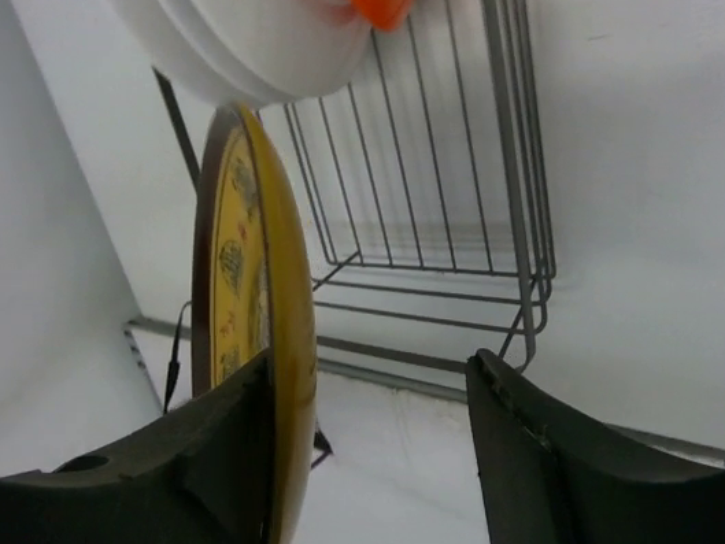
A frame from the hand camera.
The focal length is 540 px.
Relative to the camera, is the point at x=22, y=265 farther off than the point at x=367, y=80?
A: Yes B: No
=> A
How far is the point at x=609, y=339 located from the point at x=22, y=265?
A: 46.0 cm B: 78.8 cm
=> B
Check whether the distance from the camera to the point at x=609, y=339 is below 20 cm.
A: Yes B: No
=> B
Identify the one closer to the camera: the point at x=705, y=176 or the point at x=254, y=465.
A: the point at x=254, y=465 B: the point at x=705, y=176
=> A
